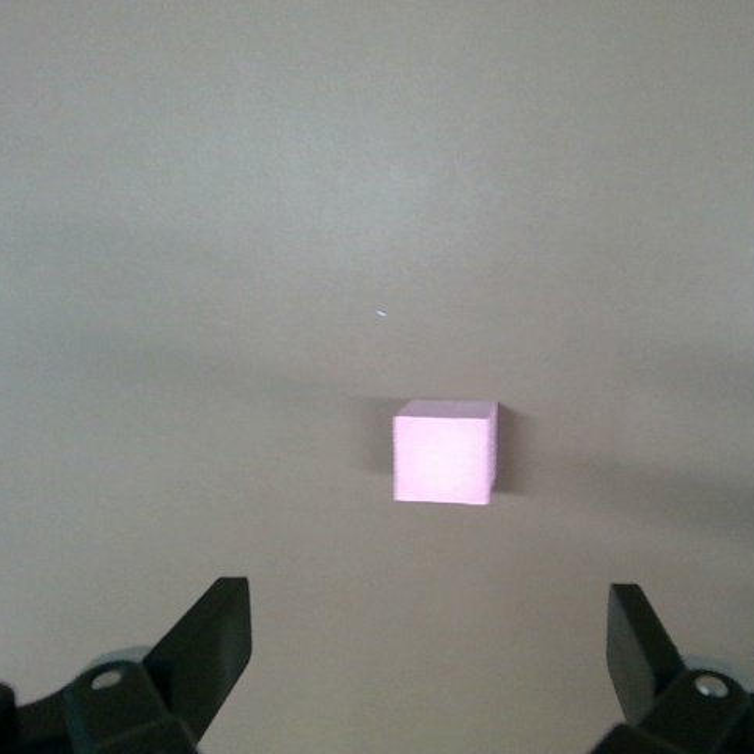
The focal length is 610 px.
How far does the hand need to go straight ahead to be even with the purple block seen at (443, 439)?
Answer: 24 centimeters
